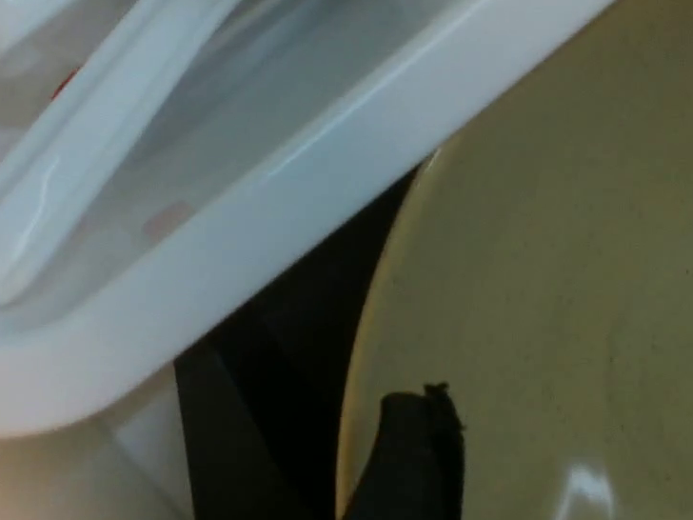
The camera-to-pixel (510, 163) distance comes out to 16.3 centimetres.
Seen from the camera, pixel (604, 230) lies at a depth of 18.7 centimetres.
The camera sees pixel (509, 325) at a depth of 17.8 centimetres.
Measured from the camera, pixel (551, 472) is 19.2 centimetres away.
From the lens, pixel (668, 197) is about 18.9 centimetres away.
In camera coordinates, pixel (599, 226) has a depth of 18.5 centimetres.
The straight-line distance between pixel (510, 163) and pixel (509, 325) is 3.5 centimetres.
